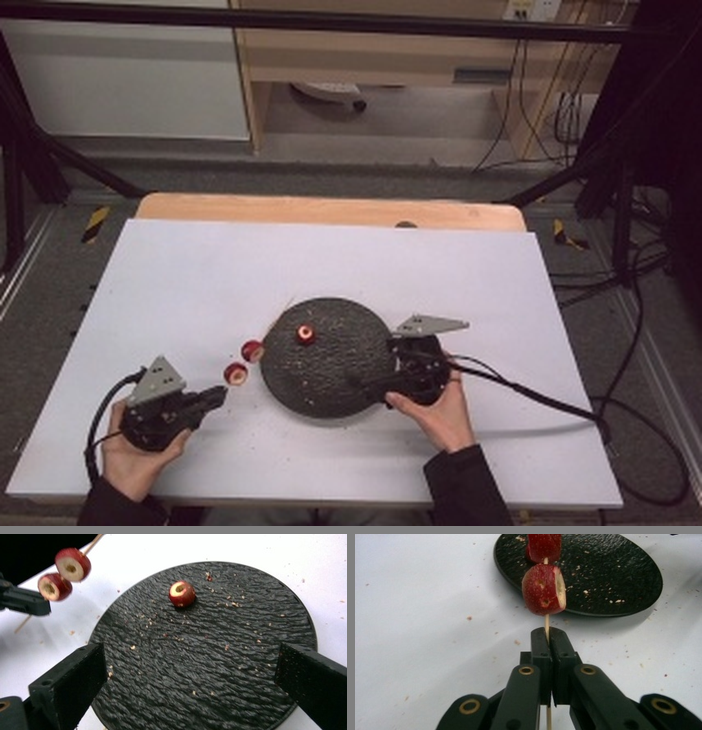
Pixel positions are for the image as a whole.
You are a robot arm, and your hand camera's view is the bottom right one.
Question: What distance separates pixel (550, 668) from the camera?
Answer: about 7.9 cm

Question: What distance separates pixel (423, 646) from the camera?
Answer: about 15.3 cm

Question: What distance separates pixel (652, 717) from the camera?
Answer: about 5.3 cm

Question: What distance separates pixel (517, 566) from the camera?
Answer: about 21.0 cm

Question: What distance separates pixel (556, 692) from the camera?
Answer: about 7.8 cm

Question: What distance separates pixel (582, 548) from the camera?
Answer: about 26.2 cm

